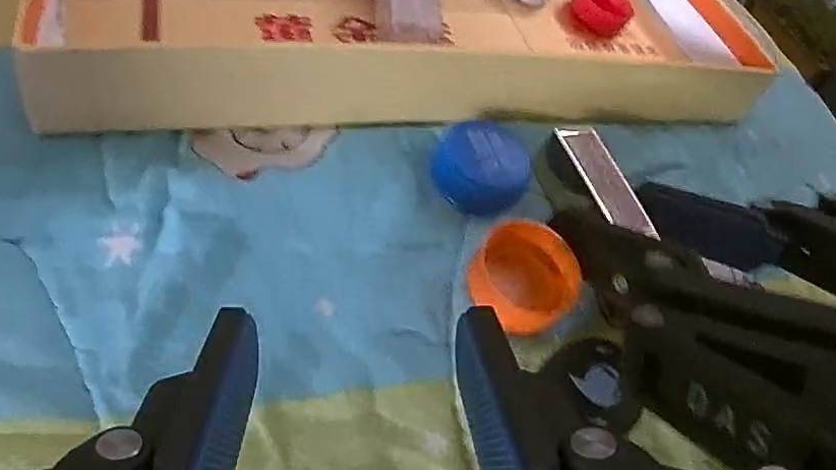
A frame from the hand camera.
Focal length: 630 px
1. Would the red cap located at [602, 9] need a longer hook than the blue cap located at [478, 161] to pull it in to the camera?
yes
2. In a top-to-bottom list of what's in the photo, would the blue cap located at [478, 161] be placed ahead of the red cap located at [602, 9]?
no
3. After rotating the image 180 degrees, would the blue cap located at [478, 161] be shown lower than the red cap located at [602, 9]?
no
